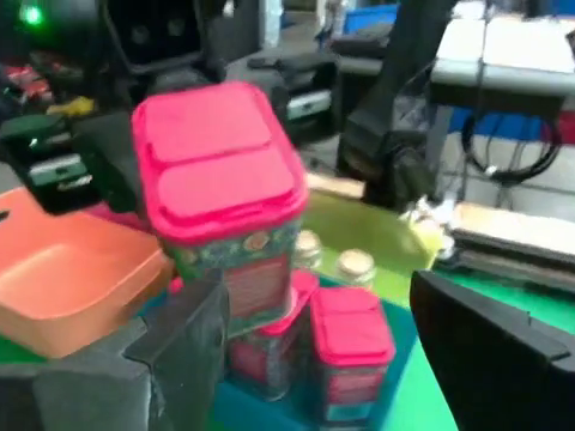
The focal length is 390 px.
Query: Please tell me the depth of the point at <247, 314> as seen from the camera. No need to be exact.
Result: 16 cm
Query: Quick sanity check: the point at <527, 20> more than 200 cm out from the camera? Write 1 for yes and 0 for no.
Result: 0
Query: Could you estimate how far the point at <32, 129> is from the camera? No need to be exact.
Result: 19 cm
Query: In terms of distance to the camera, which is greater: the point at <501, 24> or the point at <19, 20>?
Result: the point at <501, 24>
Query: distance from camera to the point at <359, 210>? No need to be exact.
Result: 44 cm
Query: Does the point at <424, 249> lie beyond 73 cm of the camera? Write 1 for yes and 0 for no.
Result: 0
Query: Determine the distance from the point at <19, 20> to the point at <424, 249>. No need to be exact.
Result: 37 cm
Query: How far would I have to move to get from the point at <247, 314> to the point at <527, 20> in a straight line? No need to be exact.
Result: 105 cm
